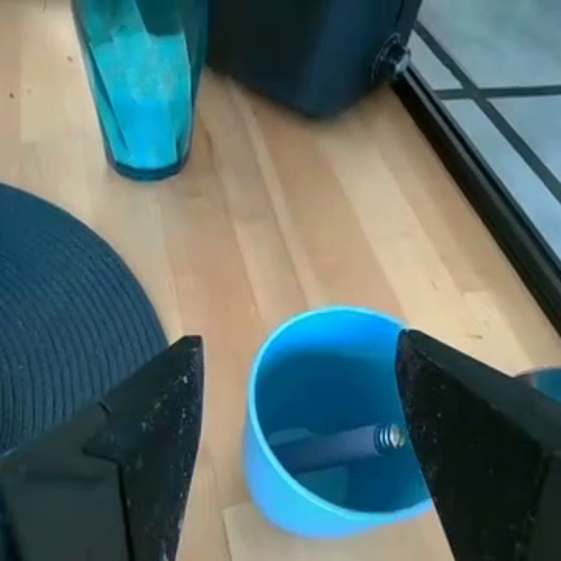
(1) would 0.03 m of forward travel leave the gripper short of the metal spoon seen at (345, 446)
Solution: yes
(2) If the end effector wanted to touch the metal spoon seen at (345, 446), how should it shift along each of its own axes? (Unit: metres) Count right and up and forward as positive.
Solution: [0.030, -0.078, 0.068]
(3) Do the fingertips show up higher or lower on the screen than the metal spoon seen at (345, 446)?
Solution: higher
